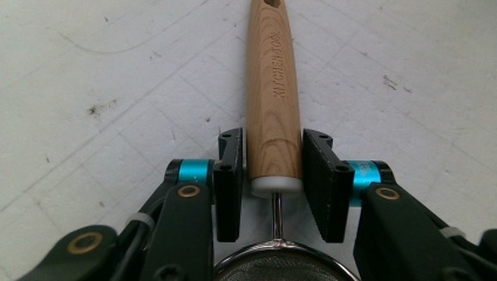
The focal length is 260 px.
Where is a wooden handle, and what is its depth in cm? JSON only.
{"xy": [273, 117], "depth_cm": 8.9}
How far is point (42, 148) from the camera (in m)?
0.109
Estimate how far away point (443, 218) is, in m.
0.106
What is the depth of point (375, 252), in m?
0.061
